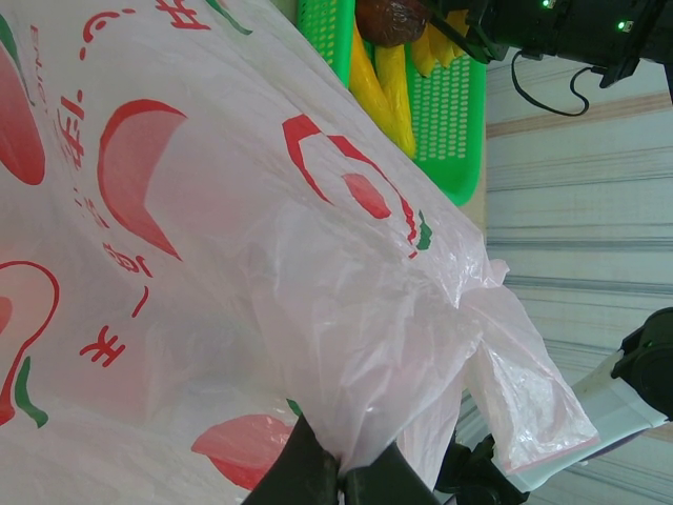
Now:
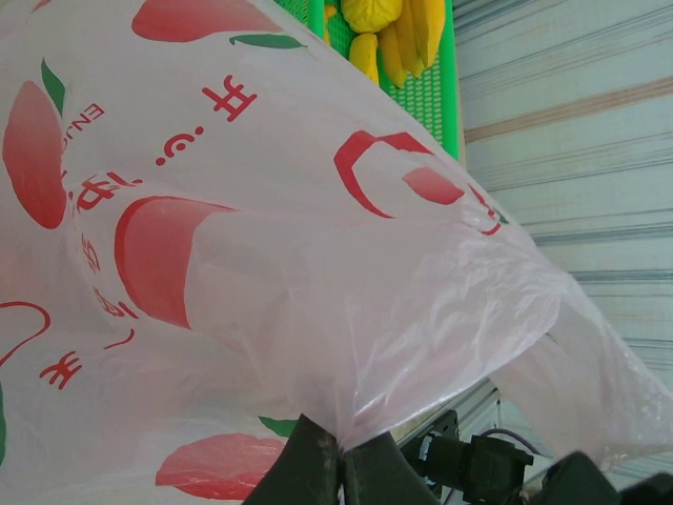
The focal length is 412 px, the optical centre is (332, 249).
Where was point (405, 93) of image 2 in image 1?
[431, 82]
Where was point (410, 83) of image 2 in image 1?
[437, 72]
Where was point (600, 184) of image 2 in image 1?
[624, 192]
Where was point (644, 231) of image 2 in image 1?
[665, 244]
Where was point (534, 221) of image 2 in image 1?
[554, 224]
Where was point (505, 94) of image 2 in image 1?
[533, 89]
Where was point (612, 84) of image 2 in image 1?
[648, 87]
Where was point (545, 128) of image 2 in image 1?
[571, 129]
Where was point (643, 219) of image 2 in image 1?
[665, 231]
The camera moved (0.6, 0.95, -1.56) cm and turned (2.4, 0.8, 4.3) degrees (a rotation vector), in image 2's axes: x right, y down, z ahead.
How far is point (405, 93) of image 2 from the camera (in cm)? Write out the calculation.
Match in image 1: (431, 82)
Lens distortion: small
With the camera's turn undone = (431, 82) rotated by (-2.4, -0.8, -4.3) degrees = (411, 96)
Shift in x = 411 − 405 = 6 px, too small to triangulate
Depth ≈ 55.0 cm
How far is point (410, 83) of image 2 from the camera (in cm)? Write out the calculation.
Match in image 1: (437, 72)
Lens distortion: small
With the camera's turn undone = (437, 72) rotated by (-2.4, -0.8, -4.3) degrees = (417, 86)
Shift in x = 417 − 410 = 7 px, too small to triangulate
Depth ≈ 54.6 cm
